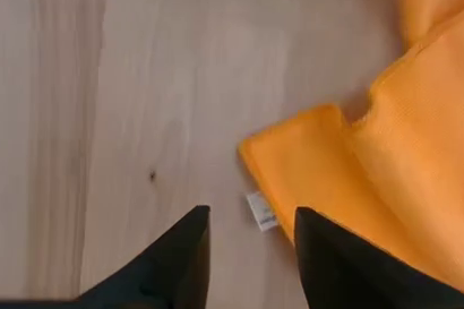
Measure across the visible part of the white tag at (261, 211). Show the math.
Real size ≈ 2.2 cm
Edges: (252, 192), (270, 227)
Size in pixels = √((270 - 252)² + (227 - 192)²) = 39 px
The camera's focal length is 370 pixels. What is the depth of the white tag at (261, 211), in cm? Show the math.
Distance = focal length × real size / size in pixels = 370 × 2.2 / 39 = 20.9 cm
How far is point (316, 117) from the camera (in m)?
0.200
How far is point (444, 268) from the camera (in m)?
0.210
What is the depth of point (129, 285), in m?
0.062
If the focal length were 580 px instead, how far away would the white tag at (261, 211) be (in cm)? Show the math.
Distance = focal length × real size / size in pixels = 580 × 2.2 / 39 = 32.7 cm
